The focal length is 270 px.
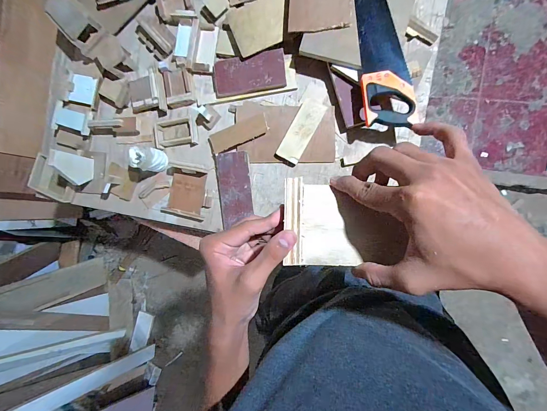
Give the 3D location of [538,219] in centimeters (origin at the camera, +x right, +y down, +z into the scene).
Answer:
(125.7, 6.5, 128.7)

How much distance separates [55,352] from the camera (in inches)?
61.83

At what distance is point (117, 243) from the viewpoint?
1692mm

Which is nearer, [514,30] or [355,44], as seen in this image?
[355,44]

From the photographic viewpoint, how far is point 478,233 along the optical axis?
0.625 ft

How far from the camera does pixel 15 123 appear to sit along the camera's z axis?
1192 mm

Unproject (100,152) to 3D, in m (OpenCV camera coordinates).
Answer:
(-0.549, -0.167, 0.860)

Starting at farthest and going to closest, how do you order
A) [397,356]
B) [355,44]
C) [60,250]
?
[60,250] → [355,44] → [397,356]

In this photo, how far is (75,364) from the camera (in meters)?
1.633

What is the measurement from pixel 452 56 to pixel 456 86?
136 millimetres

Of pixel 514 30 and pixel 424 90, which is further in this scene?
pixel 514 30

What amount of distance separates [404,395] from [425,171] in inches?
7.22

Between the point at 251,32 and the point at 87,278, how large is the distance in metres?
1.754

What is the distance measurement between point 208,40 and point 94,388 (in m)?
1.784

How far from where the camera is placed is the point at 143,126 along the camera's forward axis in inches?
30.69

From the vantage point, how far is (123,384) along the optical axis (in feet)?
5.136

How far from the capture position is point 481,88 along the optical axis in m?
1.214

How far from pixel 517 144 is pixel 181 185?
4.609 ft

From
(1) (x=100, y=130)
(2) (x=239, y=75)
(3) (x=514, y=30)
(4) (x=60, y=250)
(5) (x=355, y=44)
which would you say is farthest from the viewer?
(4) (x=60, y=250)

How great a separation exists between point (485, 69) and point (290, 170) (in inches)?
44.80

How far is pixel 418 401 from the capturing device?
8.52 inches

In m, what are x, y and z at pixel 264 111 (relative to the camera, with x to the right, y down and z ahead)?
(-0.024, -0.257, 0.739)

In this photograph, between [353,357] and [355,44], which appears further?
[355,44]
